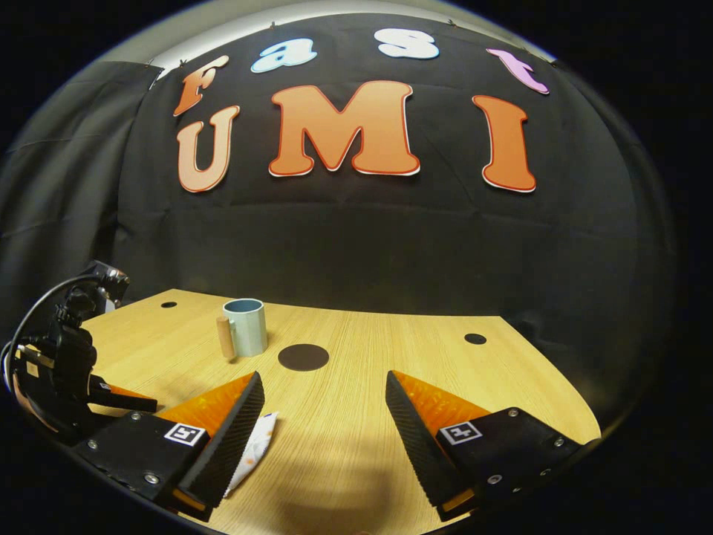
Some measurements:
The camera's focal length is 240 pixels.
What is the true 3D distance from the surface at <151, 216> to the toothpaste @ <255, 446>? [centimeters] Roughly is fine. 87 cm.
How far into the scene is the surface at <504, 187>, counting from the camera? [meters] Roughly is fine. 0.43 m.
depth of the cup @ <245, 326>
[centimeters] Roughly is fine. 36 cm.
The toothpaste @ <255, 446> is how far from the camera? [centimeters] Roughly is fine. 17 cm.
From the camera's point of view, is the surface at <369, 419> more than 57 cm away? No.
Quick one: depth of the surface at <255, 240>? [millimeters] 586 mm.
